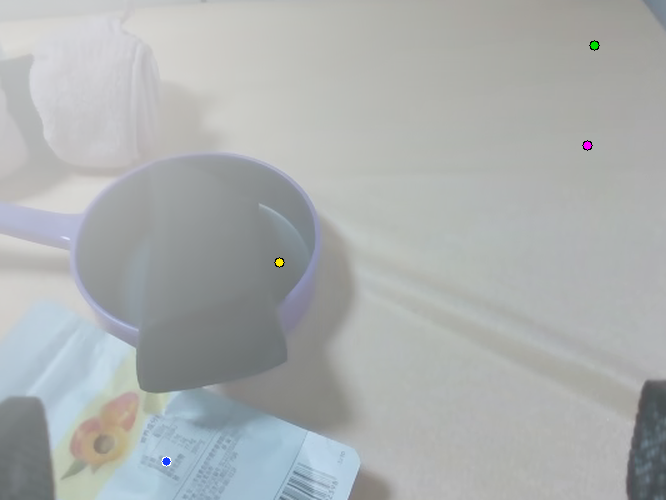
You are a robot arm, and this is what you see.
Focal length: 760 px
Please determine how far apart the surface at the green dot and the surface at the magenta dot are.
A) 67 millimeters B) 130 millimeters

B) 130 millimeters

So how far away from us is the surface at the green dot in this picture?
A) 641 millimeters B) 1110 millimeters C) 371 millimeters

A) 641 millimeters

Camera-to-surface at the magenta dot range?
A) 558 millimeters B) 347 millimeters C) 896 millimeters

A) 558 millimeters

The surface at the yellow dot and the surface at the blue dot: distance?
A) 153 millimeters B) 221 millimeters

A) 153 millimeters

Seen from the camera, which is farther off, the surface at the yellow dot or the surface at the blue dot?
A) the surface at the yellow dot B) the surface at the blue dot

A) the surface at the yellow dot

